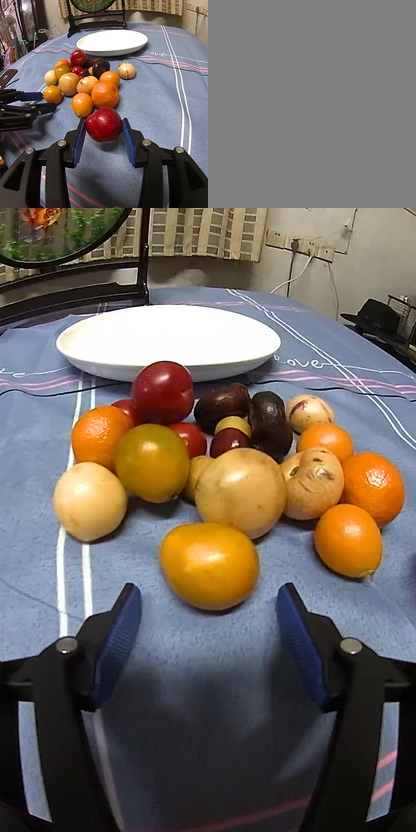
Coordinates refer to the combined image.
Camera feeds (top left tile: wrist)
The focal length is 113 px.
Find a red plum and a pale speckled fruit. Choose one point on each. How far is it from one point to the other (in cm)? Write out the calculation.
Red plum: pixel (103, 124), depth ~ 10.5 cm
Pale speckled fruit: pixel (126, 70), depth ~ 23.0 cm
Difference in the image plane ~ 8.9 cm
Depth difference = 23.0 - 10.5 = 12.5 cm
Straight-line distance = sqrt(difference in the image plane**2 + depth difference**2) = sqrt(8.9**2 + 12.5**2) = 15.3 cm
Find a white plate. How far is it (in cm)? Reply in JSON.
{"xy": [112, 42], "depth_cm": 40.9}
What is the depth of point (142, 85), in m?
0.217
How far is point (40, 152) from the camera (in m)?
0.065
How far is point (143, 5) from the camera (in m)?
0.804
